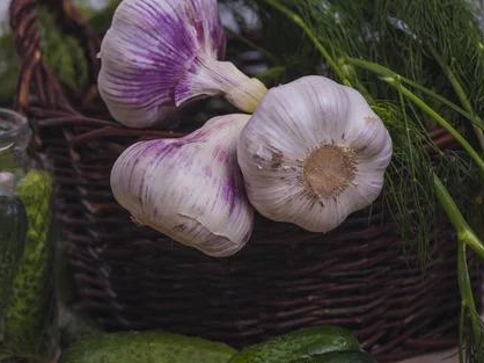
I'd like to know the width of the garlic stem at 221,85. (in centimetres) Probably around 1.5 centimetres.
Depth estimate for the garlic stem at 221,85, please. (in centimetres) Roughly 68.1 centimetres from the viewpoint.
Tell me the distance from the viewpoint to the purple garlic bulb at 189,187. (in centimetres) About 62.5 centimetres.
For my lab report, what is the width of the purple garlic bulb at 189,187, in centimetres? I'd say 5.7 centimetres.
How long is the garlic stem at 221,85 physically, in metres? I'd guess 0.040 metres.
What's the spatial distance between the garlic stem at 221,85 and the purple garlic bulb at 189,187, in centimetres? approx 7.6 centimetres
